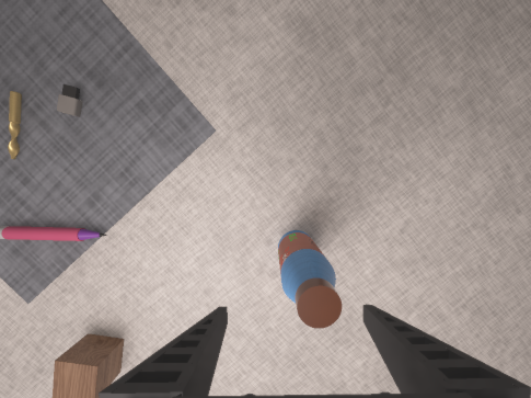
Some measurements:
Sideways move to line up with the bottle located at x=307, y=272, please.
right 1.4cm
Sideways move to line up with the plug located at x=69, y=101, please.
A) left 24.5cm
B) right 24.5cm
A) left 24.5cm
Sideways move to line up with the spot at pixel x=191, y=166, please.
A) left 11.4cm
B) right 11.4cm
A) left 11.4cm
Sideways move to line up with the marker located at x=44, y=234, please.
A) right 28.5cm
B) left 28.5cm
B) left 28.5cm
